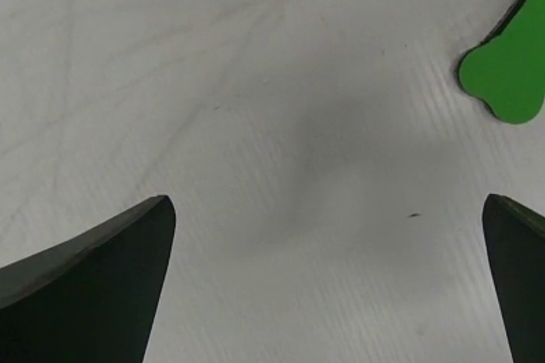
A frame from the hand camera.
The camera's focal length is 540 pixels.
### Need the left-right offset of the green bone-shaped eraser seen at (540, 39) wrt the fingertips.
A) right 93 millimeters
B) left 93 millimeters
A

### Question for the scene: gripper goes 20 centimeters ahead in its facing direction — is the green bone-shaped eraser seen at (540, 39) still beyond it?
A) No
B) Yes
A

